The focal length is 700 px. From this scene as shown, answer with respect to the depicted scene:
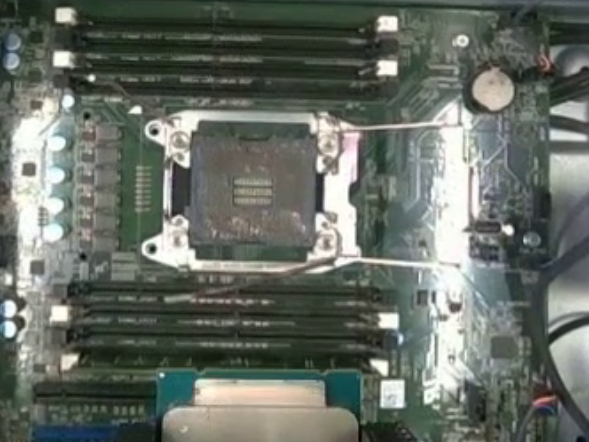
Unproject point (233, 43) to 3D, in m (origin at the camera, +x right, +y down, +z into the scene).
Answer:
(-0.029, -0.085, 0.330)

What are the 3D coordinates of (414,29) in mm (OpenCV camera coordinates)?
(57, -93, 343)

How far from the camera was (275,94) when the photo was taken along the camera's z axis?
333 millimetres

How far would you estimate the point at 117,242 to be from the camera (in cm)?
32.6

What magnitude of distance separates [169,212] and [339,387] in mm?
188

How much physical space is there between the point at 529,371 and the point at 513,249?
5.9 centimetres

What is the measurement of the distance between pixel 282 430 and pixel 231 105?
0.208 m

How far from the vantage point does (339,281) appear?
1.117 ft

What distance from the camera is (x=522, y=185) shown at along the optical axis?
0.352 meters

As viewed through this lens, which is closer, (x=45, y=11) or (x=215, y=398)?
(x=215, y=398)

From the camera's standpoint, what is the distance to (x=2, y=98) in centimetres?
31.9

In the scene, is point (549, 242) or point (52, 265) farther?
point (549, 242)

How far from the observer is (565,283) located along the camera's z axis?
0.368m

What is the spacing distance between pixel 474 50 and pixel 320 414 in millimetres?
245

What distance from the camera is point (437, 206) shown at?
0.346 meters

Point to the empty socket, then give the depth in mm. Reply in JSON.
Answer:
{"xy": [251, 190], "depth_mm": 332}

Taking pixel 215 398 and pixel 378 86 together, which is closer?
pixel 215 398

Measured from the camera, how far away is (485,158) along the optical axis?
1.145 feet
